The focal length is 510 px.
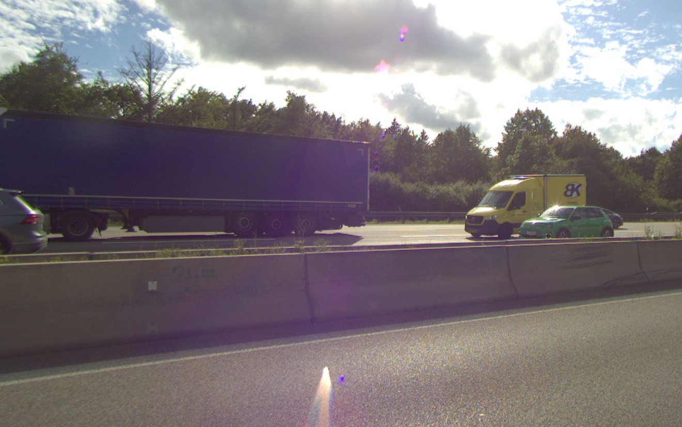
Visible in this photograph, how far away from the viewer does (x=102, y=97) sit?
4654 centimetres

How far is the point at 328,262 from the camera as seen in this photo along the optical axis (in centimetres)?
664

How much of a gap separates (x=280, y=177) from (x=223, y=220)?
2.79 m

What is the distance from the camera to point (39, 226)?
10.8 metres

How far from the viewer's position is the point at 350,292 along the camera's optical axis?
6.71 metres

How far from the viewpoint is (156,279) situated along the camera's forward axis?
569cm

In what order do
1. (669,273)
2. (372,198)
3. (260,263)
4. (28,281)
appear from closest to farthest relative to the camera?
(28,281), (260,263), (669,273), (372,198)

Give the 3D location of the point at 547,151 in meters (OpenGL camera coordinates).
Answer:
(20.96, 6.01, -50.42)

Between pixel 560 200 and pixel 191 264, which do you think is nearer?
pixel 191 264

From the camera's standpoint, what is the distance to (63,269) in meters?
5.26

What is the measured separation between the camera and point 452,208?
36779mm

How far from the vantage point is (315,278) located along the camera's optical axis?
6.54 m

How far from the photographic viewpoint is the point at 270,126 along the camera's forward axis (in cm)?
6288

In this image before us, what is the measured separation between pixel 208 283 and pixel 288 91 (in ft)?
209

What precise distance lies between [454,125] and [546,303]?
71.3 meters

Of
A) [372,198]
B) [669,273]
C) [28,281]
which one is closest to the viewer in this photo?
[28,281]

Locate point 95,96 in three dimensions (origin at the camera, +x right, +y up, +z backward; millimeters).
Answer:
(-22519, 10369, -47735)

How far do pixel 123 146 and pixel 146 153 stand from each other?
0.78 meters

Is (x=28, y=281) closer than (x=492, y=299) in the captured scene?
Yes

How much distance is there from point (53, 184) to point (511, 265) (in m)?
15.1

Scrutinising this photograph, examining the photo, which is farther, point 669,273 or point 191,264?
point 669,273

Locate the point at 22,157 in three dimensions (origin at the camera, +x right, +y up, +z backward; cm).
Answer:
(-1007, 171, -1663)

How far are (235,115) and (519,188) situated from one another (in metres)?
37.2
